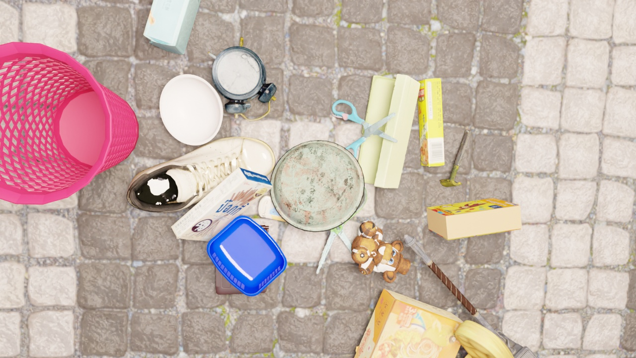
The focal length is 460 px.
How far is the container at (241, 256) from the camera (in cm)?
74.4
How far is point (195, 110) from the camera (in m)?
0.709
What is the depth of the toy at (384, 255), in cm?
77.7
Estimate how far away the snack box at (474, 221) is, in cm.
77.8
